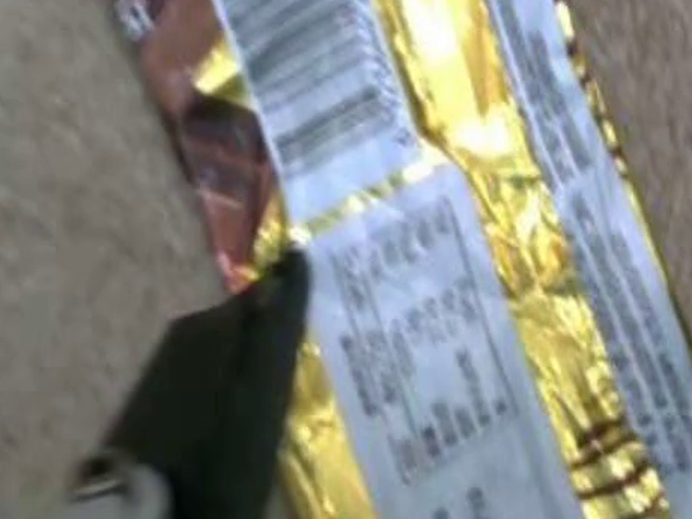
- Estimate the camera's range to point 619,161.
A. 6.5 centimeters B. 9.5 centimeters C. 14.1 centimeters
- C
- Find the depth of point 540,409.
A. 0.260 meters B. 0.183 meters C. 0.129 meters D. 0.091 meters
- C
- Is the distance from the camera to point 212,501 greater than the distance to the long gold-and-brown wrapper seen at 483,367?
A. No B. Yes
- A
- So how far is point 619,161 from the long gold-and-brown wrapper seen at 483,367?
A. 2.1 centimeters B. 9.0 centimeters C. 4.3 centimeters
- C
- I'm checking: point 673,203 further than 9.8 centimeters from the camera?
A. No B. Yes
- B
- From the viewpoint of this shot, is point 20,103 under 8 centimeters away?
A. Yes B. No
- B
